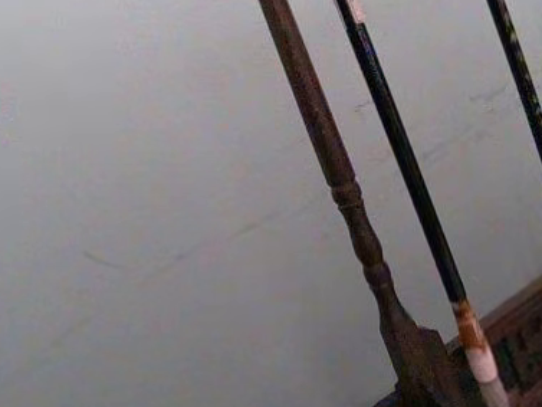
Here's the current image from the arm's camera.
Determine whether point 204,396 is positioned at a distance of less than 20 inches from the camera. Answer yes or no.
Yes
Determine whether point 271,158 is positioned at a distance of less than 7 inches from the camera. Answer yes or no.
No
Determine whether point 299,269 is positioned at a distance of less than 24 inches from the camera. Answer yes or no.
Yes
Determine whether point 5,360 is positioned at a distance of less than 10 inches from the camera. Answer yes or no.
No
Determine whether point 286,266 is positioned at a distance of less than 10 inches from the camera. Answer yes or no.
No
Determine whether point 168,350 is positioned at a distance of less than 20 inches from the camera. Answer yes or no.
Yes
